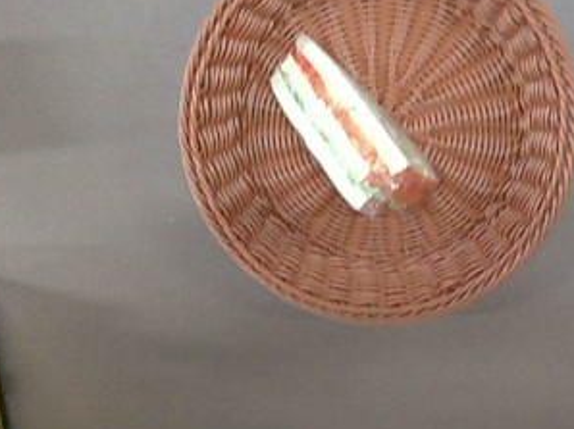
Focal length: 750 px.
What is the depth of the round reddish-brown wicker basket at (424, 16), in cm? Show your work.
Physical span ≈ 28.9 cm
Edge pixels: (218, 2), (542, 238)
Apparent span = √((542 - 218)² + (238 - 2)²) = 401 px
Depth = focal length · physical span / apparent span = 750 · 28.9 / 401 = 54.1 cm
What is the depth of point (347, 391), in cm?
67.0
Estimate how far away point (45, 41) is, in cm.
58.3
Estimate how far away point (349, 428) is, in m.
0.681
